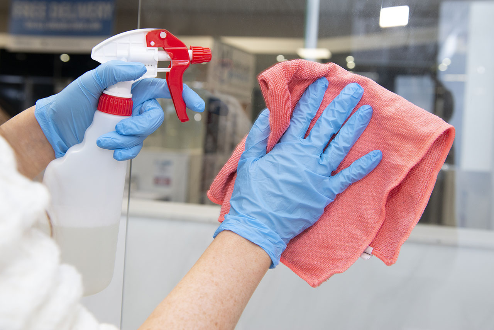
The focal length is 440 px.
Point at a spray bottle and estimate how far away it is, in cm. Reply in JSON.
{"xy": [98, 167], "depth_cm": 45.4}
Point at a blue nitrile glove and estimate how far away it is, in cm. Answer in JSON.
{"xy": [296, 169], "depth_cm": 45.1}
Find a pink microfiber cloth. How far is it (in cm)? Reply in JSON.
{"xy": [367, 196], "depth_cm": 46.4}
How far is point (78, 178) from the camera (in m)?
0.450
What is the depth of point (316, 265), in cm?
47.6
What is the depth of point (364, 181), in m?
0.467
